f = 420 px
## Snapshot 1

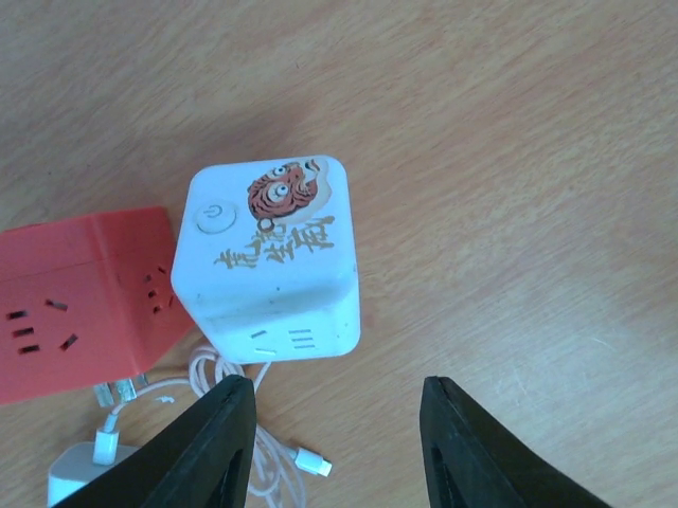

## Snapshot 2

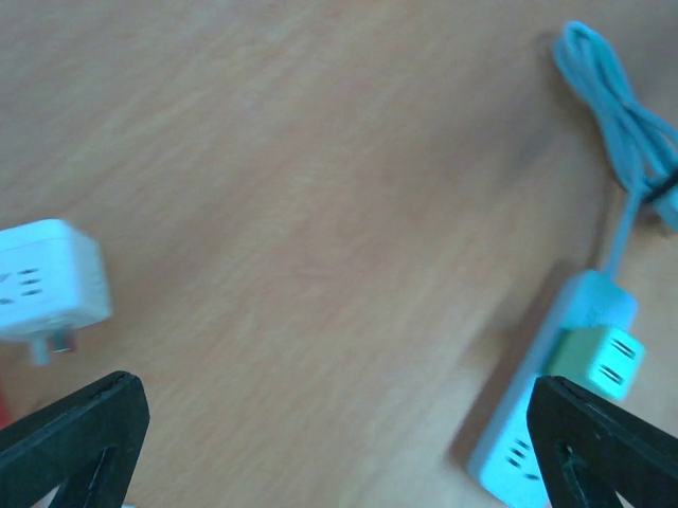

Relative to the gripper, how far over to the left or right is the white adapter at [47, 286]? Left: 0.164 metres
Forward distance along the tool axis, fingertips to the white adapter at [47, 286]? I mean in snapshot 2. About 0.125 metres
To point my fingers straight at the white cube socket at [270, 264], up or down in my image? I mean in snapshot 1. Up
